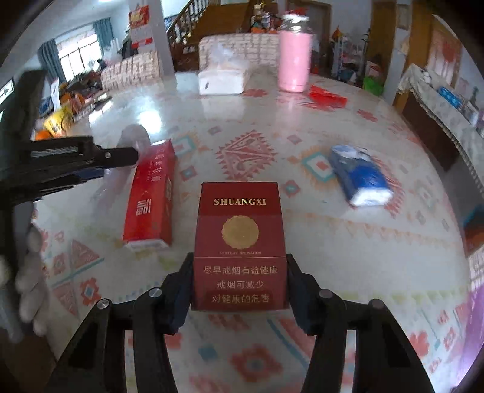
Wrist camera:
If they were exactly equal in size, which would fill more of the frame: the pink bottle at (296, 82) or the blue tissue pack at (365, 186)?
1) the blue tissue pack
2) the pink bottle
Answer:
1
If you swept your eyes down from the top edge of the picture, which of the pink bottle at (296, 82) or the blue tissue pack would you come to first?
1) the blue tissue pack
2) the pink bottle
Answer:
2
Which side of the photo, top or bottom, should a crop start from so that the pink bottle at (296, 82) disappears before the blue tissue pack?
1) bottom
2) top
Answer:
2
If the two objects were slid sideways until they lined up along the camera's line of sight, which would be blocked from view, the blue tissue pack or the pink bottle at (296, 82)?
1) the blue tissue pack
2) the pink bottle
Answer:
2
